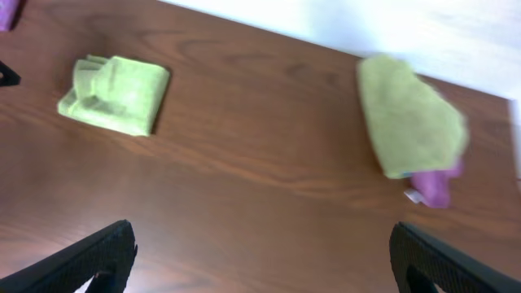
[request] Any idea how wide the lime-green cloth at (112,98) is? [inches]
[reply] 6.1
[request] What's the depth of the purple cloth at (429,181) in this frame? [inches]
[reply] 20.0
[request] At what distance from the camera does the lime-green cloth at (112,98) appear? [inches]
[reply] 19.1
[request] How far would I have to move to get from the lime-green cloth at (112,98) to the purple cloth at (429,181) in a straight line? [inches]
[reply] 24.5
